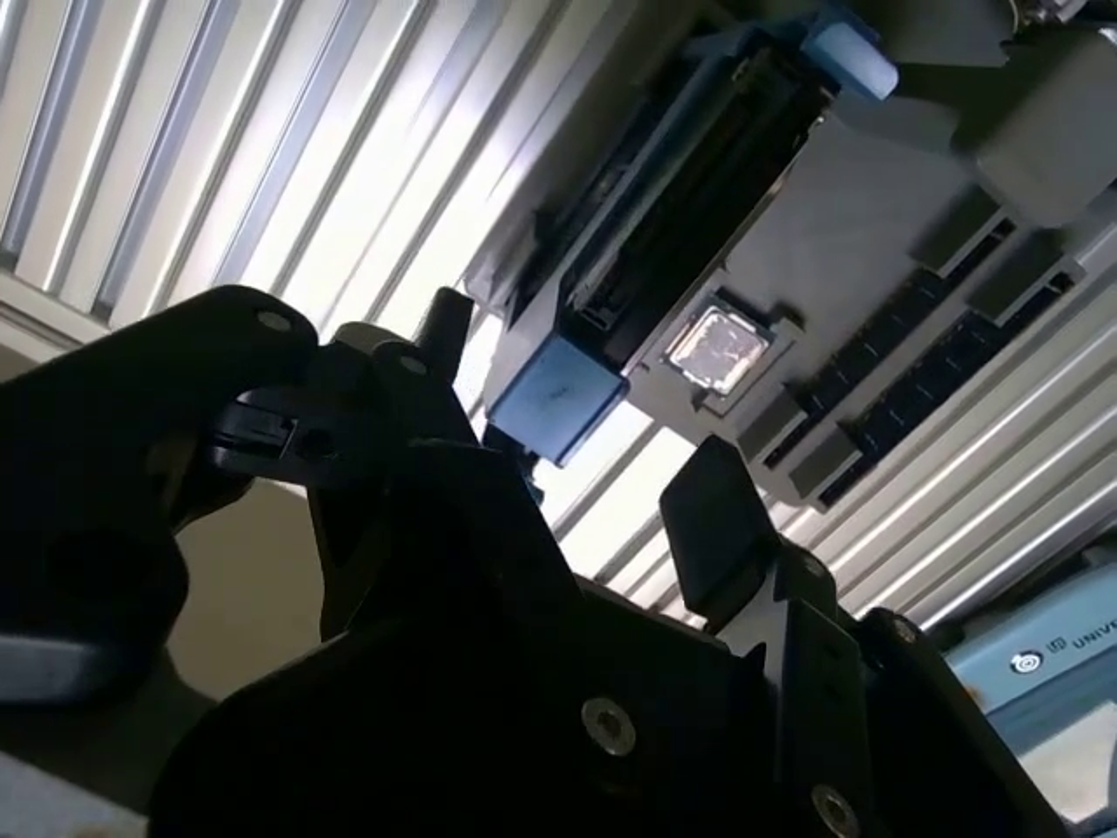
Any idea how wide the disk seen at x=555, y=393 is?
0.8 inches
